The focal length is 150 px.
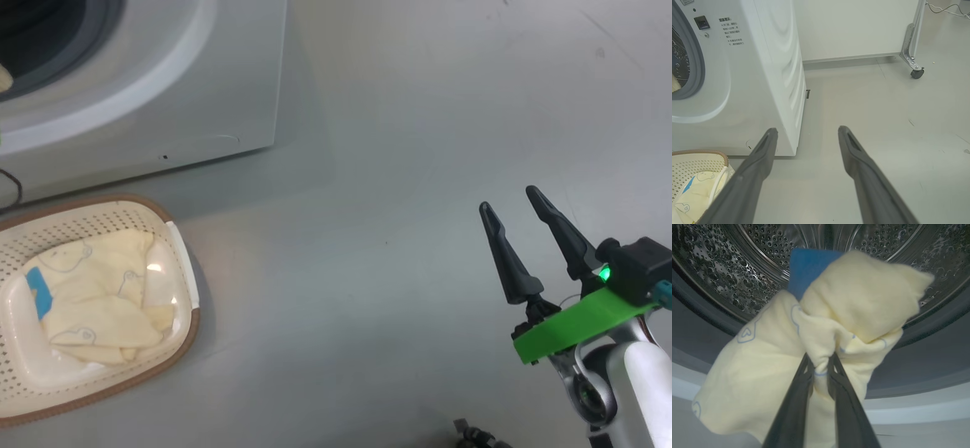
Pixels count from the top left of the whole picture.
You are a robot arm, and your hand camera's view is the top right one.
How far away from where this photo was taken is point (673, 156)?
44.6 cm

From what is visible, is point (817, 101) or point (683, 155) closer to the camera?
point (683, 155)

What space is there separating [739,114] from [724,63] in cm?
13.7

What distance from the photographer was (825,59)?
3.075ft

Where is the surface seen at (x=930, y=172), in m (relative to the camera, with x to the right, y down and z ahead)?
(0.338, 0.186, 0.496)

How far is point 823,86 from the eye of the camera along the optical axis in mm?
876

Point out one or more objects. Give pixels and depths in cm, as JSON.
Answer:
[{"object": "basket", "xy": [687, 153], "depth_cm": 45.0}, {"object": "washing machine", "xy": [759, 77], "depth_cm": 31.0}]

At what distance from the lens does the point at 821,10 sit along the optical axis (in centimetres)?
76.0

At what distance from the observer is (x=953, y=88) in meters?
0.768

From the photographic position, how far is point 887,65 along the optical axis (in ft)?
3.187

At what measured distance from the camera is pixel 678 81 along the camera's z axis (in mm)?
357

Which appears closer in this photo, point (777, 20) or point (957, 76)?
point (777, 20)

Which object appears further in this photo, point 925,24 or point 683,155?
point 925,24

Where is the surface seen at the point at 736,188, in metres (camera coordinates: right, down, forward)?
(-0.035, 0.032, 0.060)

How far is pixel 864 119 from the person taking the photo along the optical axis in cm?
67.5

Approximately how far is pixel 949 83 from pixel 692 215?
113.2cm

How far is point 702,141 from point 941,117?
0.902m

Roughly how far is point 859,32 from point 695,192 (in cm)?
95.9
